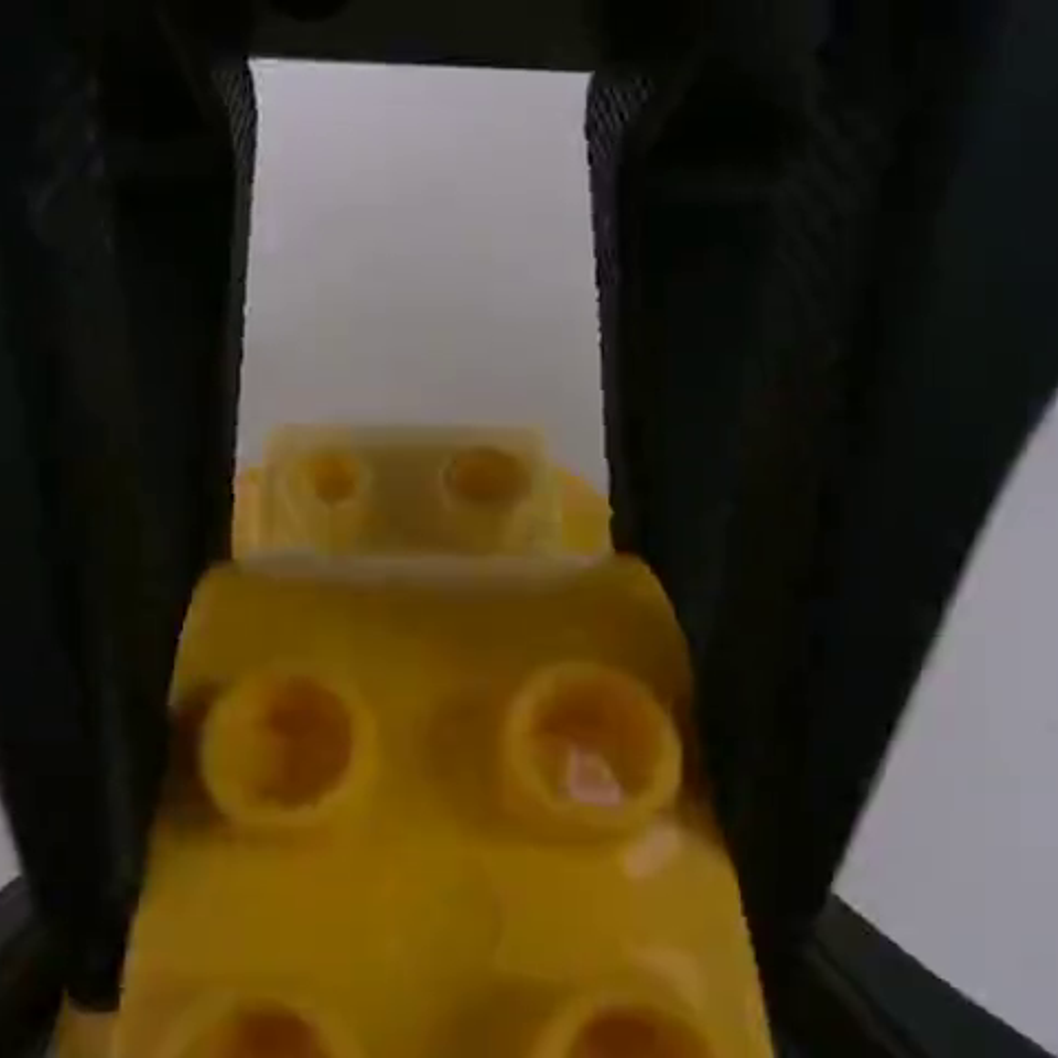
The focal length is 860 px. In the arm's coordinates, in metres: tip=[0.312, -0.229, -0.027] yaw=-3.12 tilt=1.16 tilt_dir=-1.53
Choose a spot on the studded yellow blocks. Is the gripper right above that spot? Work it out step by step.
Studded yellow blocks: at (435, 772)
Going straight down, the gripper lands at: (409, 849)
Offset right in the image ≈ 0.005 m
Offset up in the image ≈ -0.012 m (measured parallel to the ground, though from here the point appears above the landing spot)
Image right, in the arm's axes = (cos(yaw), sin(yaw)) = (cos(-3.12), sin(-3.12)) = (-1.000, -0.022)
Image up, in the arm's axes = (-sin(yaw), cos(yaw)) = (0.022, -1.000)
Move = offset right · image right + offset up · image up = 0.005 · (-1.000, -0.022) + (-0.012) · (0.022, -1.000) = (-0.005, 0.012) m
Goal = tip + move = (0.312, -0.229) + (-0.005, 0.012) = (0.307, -0.217) m
Distance to move = √((-0.005)² + 0.012²) = 0.013 m
Lined up (within 0.02 m)? 0.013 < 0.02, so yes
